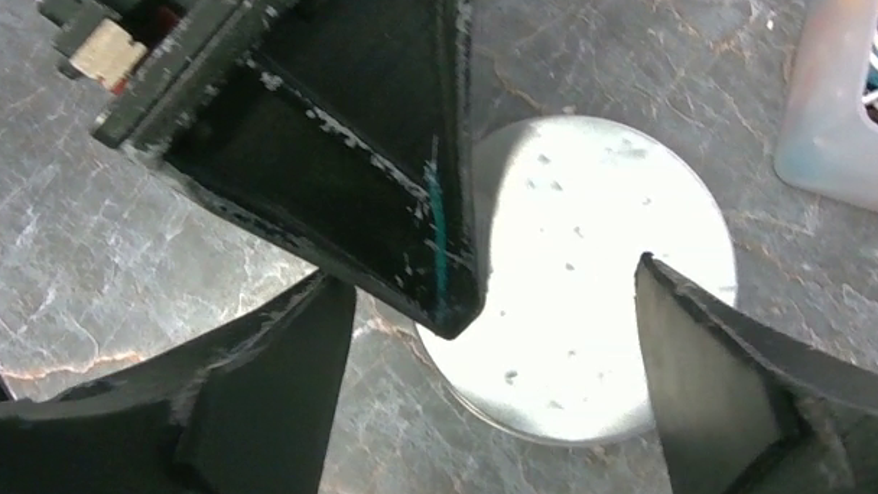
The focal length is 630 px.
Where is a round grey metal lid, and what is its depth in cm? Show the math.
Location: (591, 200)
Edges: (537, 441), (634, 131)
Span in pixels = sqrt((634 - 537)^2 + (441 - 131)^2) = 325 px
Physical span ≈ 8.0 cm
Distance from the camera = focal length * physical span / span in pixels = 630 * 8.0 / 325 = 15.5 cm
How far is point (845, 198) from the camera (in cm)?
22.5
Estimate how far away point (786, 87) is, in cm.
24.0
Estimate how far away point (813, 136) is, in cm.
20.2
